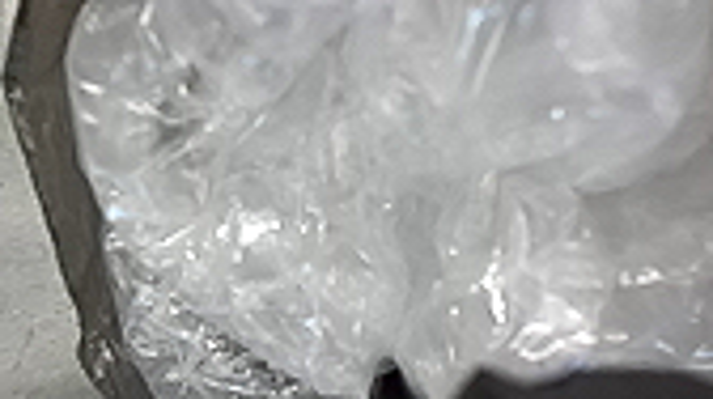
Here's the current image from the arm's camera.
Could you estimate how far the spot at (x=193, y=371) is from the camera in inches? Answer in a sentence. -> The spot at (x=193, y=371) has a depth from the camera of 6.8 in.
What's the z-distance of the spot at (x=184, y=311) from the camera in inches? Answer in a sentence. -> The camera is separated from the spot at (x=184, y=311) by 6.3 in.
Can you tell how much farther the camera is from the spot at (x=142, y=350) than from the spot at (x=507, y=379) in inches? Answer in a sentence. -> From the viewpoint, the spot at (x=142, y=350) is farther than the spot at (x=507, y=379) by approximately 3.9 in.
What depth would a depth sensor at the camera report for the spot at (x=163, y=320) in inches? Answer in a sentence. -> From the viewpoint of this photo, the spot at (x=163, y=320) is 6.4 in away.
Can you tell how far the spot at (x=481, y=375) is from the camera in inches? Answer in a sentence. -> The spot at (x=481, y=375) appears at a camera distance of 3.1 in.
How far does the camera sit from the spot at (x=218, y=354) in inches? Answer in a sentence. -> Along the camera's viewing axis, the spot at (x=218, y=354) is 6.8 in out.
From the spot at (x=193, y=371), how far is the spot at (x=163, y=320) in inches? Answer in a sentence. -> The actual distance between the spot at (x=193, y=371) and the spot at (x=163, y=320) is close to 1.1 in.
